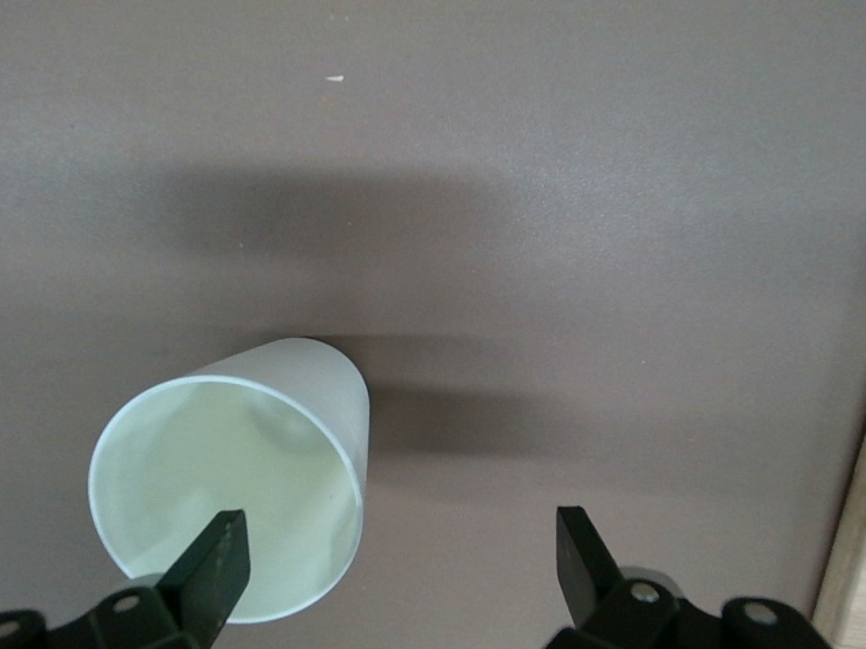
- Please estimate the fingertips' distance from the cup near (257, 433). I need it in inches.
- 3.4 inches in a straight line.
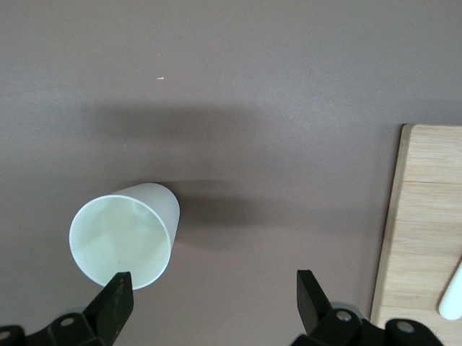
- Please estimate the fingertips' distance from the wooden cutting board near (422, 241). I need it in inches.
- 8.6 inches in a straight line.
